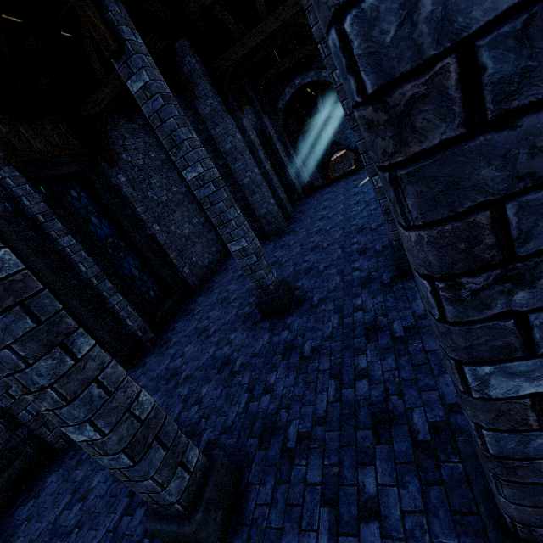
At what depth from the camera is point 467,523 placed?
207 cm

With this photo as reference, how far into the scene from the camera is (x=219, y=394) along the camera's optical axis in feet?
15.8

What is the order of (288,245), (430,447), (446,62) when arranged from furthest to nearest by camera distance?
1. (288,245)
2. (430,447)
3. (446,62)

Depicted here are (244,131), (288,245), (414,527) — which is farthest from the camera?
(244,131)

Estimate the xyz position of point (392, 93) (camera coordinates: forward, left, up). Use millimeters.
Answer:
(707, -315, 463)

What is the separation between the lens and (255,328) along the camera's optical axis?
242 inches

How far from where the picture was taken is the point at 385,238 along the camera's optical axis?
6.80 meters

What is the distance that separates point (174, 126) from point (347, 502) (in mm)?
5779

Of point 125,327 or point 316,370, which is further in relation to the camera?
point 125,327

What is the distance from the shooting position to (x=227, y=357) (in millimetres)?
5703

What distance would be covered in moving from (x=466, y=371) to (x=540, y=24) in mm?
1073

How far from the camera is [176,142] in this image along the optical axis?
493 cm

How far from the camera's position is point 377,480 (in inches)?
101

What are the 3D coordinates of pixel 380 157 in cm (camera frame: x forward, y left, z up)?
(83, -33, 35)

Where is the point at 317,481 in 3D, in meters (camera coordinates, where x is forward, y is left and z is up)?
(2.82, -0.48, -2.18)

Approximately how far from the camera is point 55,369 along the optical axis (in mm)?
2080

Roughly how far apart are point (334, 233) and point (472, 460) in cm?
747

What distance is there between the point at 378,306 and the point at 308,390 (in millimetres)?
1911

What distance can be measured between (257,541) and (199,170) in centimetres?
527

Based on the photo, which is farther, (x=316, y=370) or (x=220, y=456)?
(x=316, y=370)

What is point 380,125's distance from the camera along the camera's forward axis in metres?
0.76

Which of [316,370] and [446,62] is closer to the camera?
[446,62]

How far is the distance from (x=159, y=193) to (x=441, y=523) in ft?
38.3
